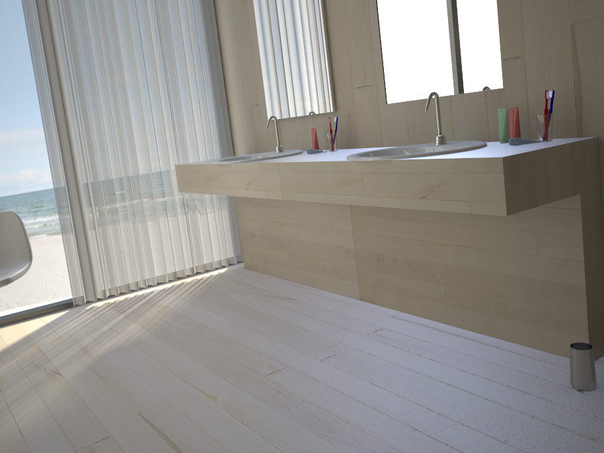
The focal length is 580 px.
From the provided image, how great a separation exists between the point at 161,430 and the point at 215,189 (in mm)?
1583

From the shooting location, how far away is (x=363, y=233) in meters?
2.93

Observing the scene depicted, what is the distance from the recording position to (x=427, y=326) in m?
2.60

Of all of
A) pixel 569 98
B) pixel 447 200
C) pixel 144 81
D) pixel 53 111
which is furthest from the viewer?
pixel 144 81

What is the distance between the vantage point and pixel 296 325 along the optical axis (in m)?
2.81

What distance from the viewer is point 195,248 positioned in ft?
12.9

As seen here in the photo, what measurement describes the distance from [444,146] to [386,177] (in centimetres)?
36

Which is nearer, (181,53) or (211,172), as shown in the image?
(211,172)

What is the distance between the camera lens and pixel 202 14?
376cm

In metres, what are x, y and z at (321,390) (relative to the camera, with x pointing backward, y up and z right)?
(-2.11, -0.58, 0.07)

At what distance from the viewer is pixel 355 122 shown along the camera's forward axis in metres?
3.01

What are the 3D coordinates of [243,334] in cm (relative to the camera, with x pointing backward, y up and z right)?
(-276, -50, -27)

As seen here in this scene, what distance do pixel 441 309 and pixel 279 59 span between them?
1738mm

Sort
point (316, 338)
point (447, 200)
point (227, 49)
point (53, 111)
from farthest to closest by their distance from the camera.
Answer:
point (227, 49)
point (53, 111)
point (316, 338)
point (447, 200)

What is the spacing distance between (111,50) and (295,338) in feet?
6.97

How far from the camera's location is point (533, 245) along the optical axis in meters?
2.16

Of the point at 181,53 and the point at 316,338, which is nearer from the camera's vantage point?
the point at 316,338

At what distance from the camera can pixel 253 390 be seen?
85.5 inches

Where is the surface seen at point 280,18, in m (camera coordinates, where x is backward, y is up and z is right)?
(-3.31, 1.20, -0.12)

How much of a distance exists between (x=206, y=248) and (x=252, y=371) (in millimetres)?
1730

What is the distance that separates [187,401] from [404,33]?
5.94 ft

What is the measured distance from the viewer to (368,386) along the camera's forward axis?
2099mm

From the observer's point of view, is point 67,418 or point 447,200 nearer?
point 447,200
